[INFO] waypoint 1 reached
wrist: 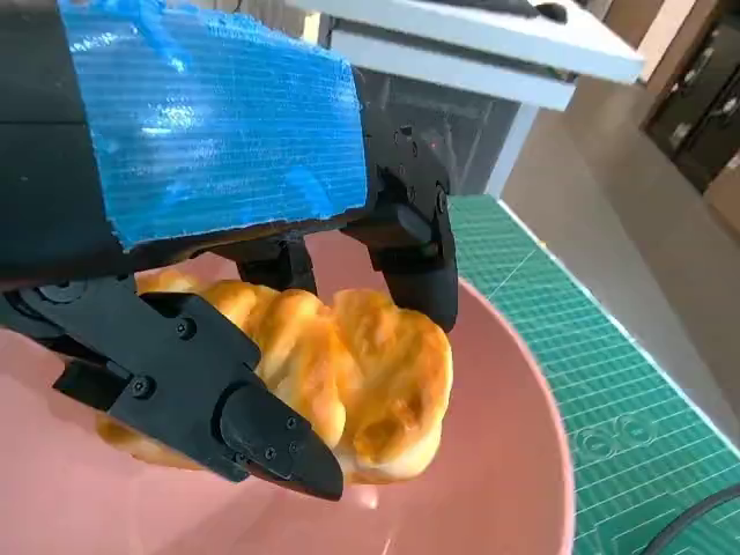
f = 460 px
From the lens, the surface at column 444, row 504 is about 17.9 cm away.
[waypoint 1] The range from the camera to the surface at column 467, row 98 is 121.7 cm.
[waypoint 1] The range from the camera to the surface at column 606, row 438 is 26.9 cm.
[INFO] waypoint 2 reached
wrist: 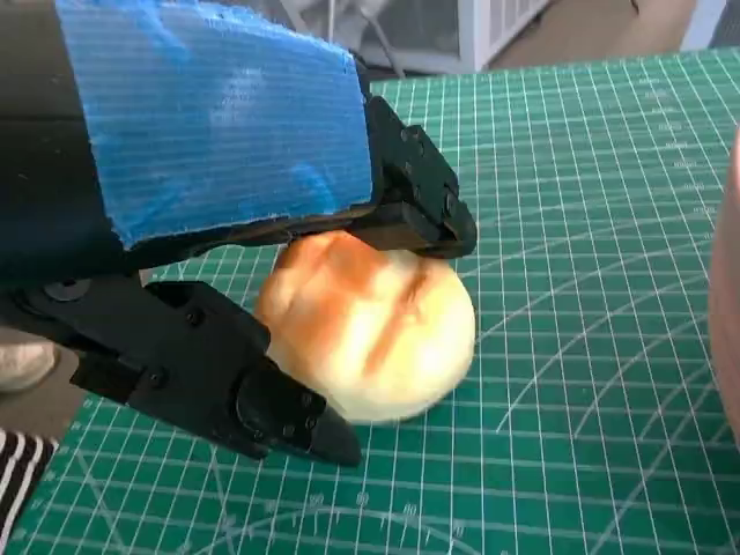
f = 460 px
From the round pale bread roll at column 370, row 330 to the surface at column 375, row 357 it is 0.8 cm.
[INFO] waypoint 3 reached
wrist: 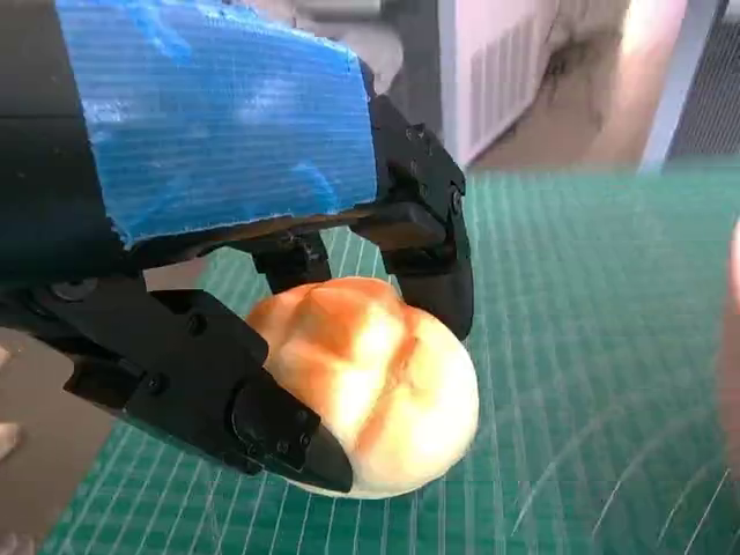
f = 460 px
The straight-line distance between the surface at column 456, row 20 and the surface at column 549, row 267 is 116.0 cm.
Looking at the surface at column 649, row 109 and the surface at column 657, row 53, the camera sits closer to the surface at column 649, row 109.
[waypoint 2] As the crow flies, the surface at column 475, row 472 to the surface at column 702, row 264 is 12.4 cm.
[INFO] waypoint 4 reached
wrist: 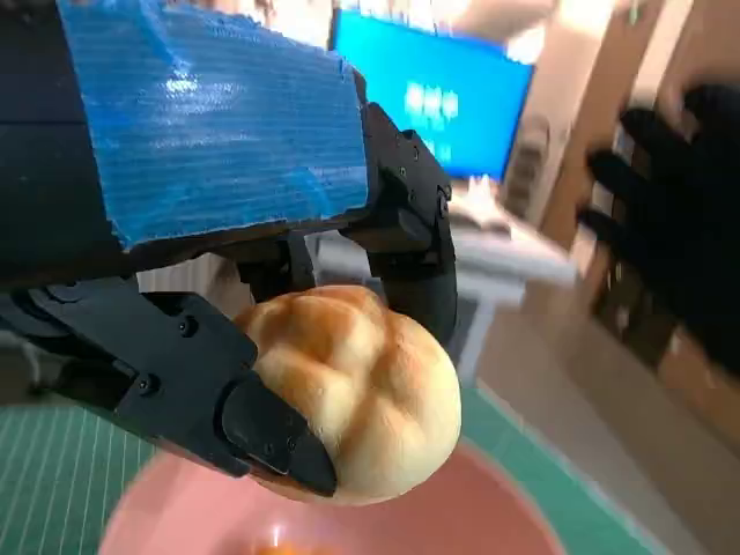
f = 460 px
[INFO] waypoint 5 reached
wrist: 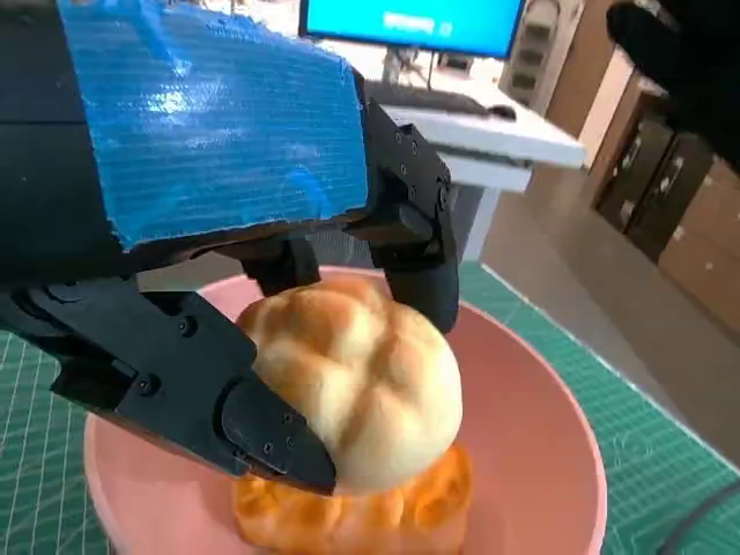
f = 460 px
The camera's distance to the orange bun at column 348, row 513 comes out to 18.7 cm.
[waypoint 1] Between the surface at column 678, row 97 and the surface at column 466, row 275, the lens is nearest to the surface at column 466, row 275.
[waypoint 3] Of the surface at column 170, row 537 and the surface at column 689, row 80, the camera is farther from the surface at column 689, row 80.
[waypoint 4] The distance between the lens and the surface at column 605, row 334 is 290.1 cm.
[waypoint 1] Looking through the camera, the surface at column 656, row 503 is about 24.4 cm away.
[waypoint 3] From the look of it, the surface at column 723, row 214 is 25.6 cm from the camera.
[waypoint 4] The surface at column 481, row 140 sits 125.6 cm from the camera.
